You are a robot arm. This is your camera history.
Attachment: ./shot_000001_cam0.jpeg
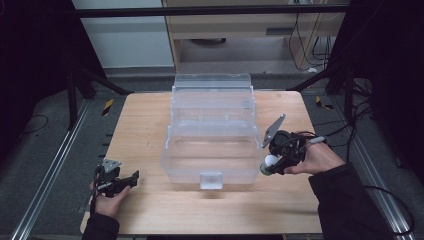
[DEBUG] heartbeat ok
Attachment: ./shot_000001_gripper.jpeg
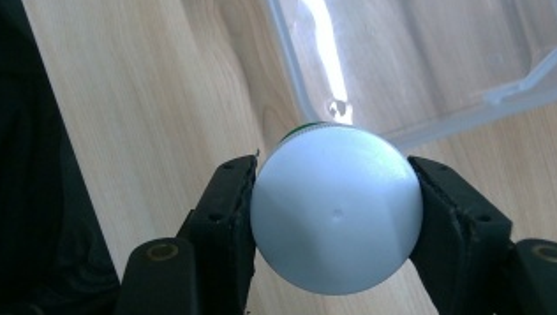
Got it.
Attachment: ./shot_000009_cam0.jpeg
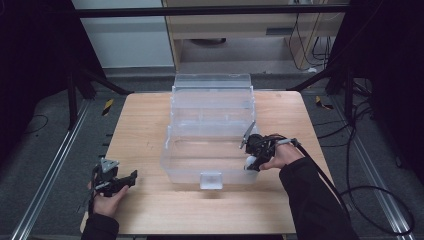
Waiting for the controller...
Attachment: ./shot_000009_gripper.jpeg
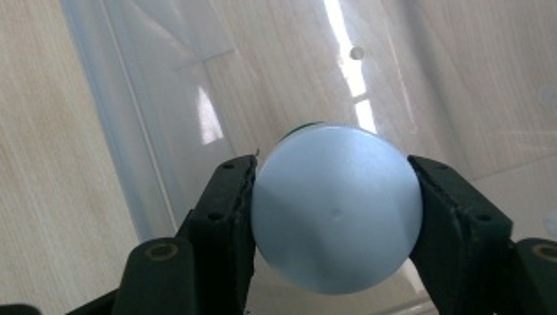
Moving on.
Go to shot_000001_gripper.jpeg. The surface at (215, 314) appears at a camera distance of 7.7 cm.
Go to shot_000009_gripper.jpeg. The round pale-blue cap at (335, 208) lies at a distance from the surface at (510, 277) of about 3.6 cm.
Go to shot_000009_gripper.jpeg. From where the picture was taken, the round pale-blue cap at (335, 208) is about 8.4 cm away.
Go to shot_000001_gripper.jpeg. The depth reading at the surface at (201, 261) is 7.4 cm.
